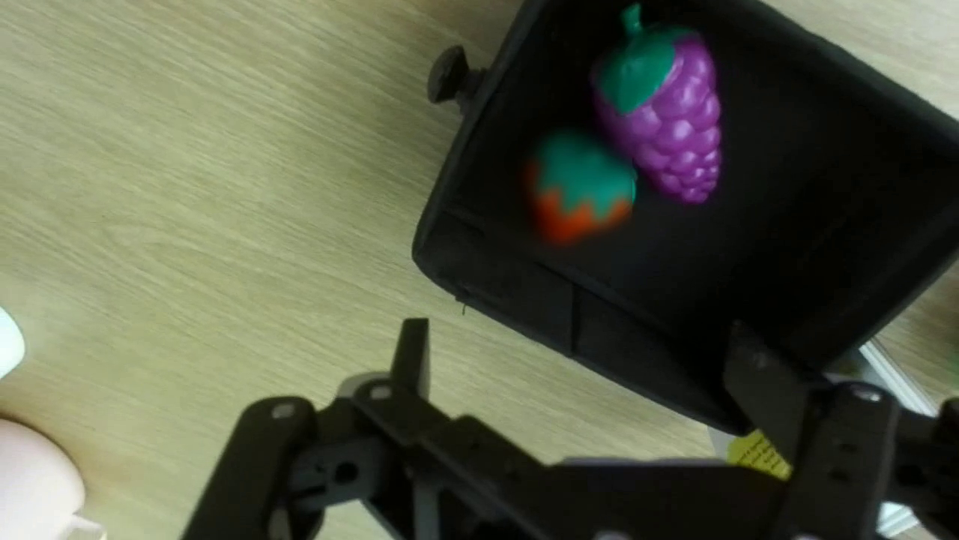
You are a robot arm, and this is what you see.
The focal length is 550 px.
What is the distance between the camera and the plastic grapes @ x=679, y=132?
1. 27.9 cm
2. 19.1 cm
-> 2
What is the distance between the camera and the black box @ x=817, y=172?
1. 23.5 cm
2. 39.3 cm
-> 1
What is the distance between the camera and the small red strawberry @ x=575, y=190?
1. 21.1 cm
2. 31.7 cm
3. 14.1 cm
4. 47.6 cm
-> 1
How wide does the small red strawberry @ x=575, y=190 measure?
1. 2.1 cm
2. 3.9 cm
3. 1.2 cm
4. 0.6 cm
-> 2
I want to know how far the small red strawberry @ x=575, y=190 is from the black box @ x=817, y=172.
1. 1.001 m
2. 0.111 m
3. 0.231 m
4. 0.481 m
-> 2
